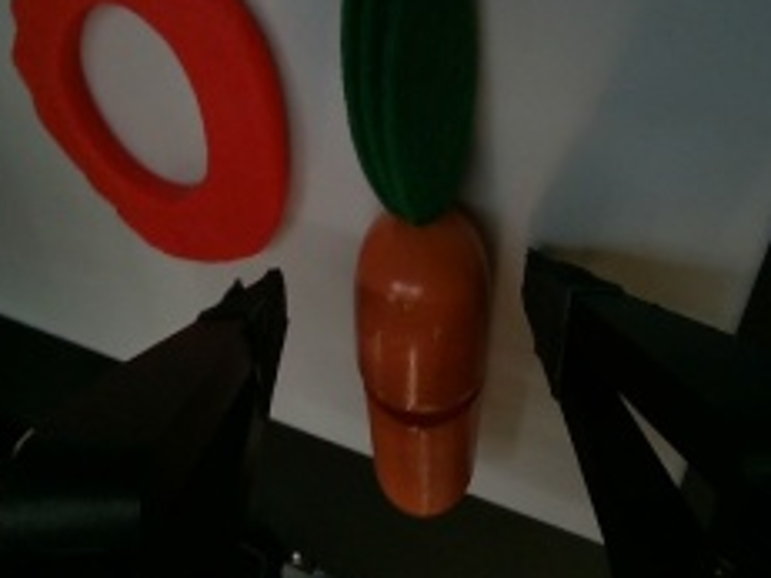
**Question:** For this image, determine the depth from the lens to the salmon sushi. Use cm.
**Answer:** I don't see any salmon sushi in this image.

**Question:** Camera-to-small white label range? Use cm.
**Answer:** This photo doesn't show any small white label.

